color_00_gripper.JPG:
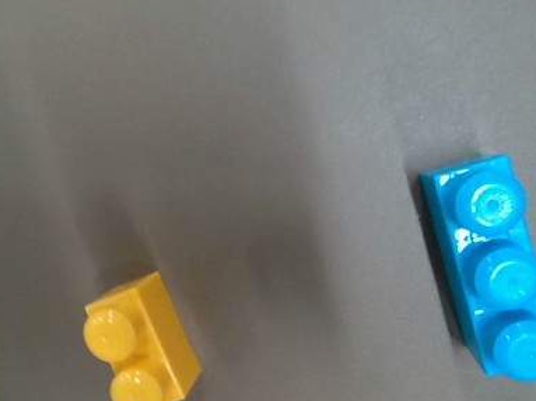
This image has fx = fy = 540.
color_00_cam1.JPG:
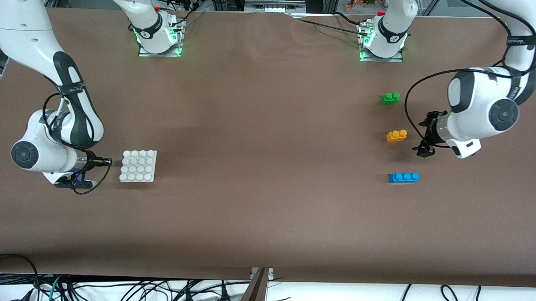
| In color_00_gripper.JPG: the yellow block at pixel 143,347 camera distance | 25.9 cm |
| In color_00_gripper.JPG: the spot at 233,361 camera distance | 29.8 cm |
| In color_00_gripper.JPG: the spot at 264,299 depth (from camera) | 29.1 cm |
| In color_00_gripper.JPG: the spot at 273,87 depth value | 27.7 cm |
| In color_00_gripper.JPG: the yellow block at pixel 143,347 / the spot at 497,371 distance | 16.1 cm |
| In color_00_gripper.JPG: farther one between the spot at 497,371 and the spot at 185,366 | the spot at 185,366 |
